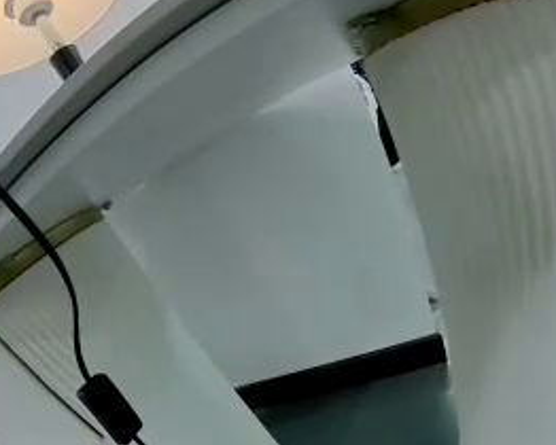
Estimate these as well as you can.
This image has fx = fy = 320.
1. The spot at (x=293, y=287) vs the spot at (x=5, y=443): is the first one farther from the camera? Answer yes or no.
Yes.
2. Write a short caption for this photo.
Tilted view of pale, ribbed furniture beneath a lamp
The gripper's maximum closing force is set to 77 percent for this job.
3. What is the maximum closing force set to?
77 percent
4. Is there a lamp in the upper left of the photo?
Yes, part of a lamp is in the upper left corner.
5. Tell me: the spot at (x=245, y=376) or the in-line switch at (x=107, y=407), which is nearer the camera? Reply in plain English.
Looking at the spot at (x=245, y=376) and the in-line switch at (x=107, y=407), what sits nearer the lens is the in-line switch at (x=107, y=407).
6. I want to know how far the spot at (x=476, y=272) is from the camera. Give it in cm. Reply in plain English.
The estimated depth of the spot at (x=476, y=272) from the camera is 28.2 centimetres.
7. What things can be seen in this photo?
Lamp, black cord with a switch, pale furniture with ribbed panels, dark strip
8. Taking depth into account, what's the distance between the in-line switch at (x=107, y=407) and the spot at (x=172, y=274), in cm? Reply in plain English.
The straight-line distance between the in-line switch at (x=107, y=407) and the spot at (x=172, y=274) is 60.0 centimetres.
